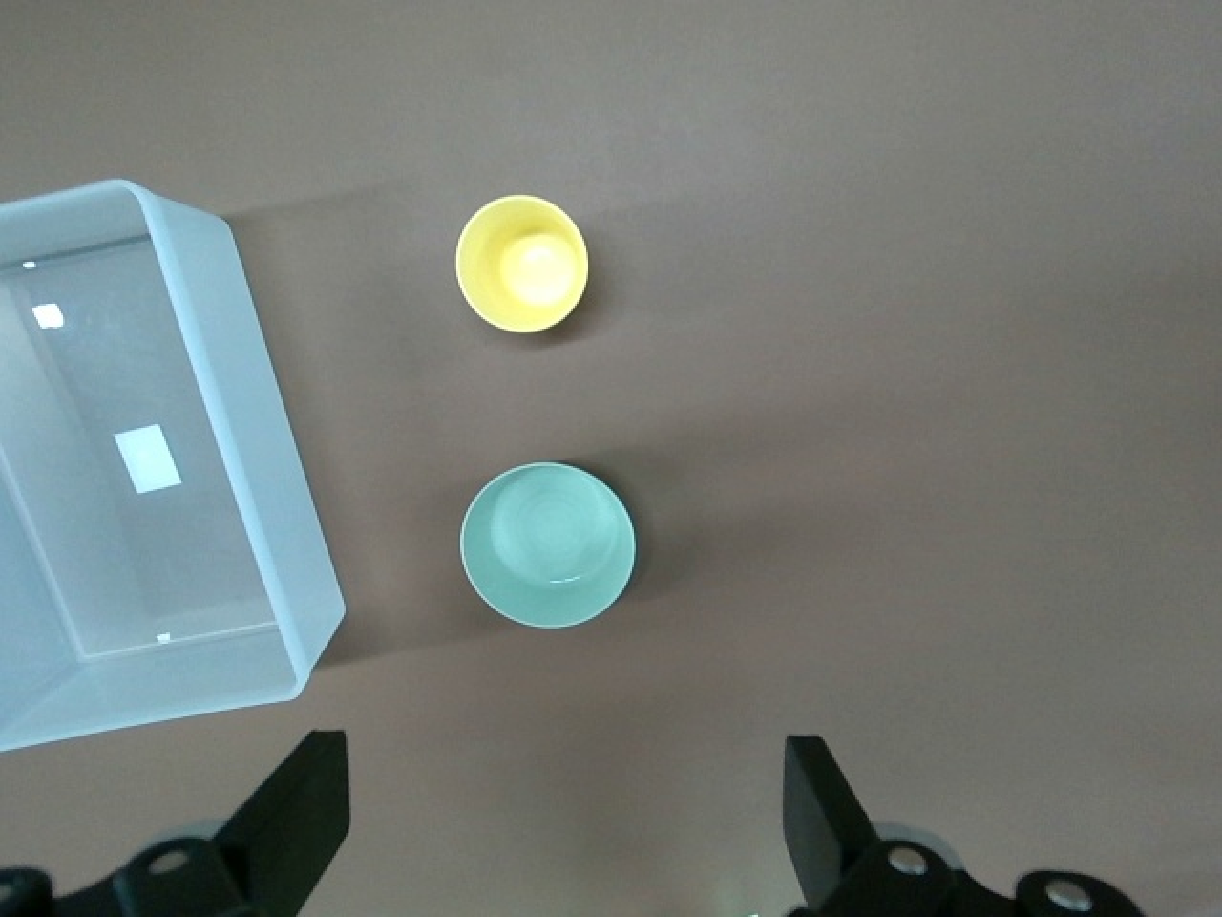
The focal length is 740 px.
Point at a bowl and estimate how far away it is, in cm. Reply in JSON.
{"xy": [548, 539], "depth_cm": 55.3}
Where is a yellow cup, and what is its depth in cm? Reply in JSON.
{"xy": [520, 262], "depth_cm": 50.5}
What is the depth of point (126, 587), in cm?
56.3
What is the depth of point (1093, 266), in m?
0.502
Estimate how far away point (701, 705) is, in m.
0.584
